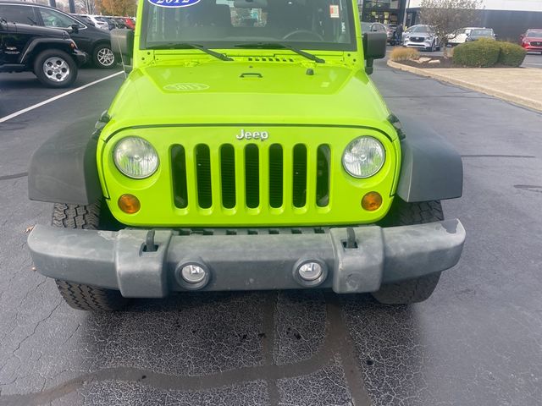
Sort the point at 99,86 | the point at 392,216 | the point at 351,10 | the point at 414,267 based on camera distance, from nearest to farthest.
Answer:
1. the point at 414,267
2. the point at 392,216
3. the point at 351,10
4. the point at 99,86

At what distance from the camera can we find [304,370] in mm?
2523

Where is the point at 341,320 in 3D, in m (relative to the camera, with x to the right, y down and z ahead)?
(0.43, 0.72, 2.94)

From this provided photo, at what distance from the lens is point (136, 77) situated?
304cm

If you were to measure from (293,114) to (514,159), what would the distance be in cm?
514

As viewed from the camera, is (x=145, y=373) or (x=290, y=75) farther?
(x=290, y=75)

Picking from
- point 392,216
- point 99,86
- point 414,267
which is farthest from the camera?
point 99,86

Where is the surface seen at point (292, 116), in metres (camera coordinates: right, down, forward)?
(0.10, -0.41, 2.26)

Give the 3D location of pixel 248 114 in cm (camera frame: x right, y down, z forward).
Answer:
(-11, -42, 225)

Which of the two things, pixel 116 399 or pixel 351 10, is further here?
pixel 351 10

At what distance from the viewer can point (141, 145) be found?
2.25m

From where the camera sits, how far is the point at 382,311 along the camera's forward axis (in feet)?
9.91

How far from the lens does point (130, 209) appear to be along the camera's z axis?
2.35m

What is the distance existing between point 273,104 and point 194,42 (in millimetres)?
1280

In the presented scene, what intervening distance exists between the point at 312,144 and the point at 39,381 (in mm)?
1808

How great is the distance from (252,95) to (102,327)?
1.62m

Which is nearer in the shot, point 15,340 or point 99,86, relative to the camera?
point 15,340

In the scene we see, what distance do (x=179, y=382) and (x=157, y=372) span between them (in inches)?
5.8

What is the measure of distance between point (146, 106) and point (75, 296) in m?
1.18

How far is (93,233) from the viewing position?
7.48 feet

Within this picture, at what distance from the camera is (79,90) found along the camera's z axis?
36.0 ft

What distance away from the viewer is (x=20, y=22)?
11.2m

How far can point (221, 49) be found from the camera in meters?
3.33
